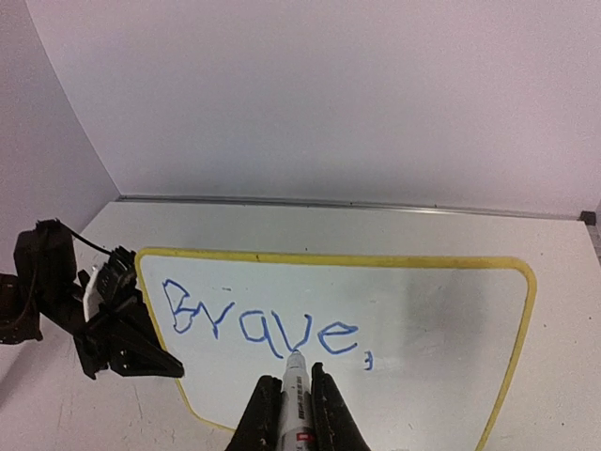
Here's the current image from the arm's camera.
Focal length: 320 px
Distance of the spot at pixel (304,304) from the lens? 20.8 centimeters
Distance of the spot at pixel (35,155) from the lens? 62.2 centimeters
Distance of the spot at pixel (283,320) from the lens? 21.8 centimeters
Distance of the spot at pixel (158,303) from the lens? 26.1 centimeters
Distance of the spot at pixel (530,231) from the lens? 41.6 centimeters
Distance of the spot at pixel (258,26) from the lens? 42.1 centimeters
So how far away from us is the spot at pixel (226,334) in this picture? 24.2 centimeters
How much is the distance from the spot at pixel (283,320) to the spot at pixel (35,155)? 79.5 centimeters
